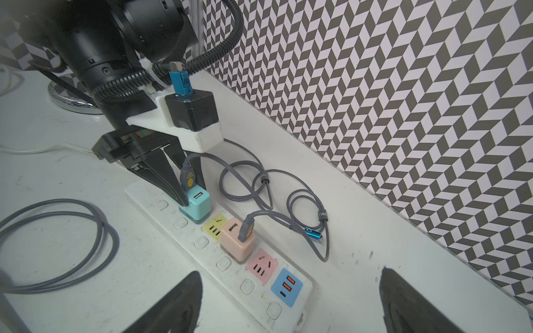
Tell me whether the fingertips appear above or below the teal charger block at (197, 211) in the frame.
Below.
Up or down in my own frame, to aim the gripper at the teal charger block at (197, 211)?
Down.
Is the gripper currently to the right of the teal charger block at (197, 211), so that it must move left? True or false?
True.
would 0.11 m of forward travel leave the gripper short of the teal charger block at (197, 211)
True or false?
True.
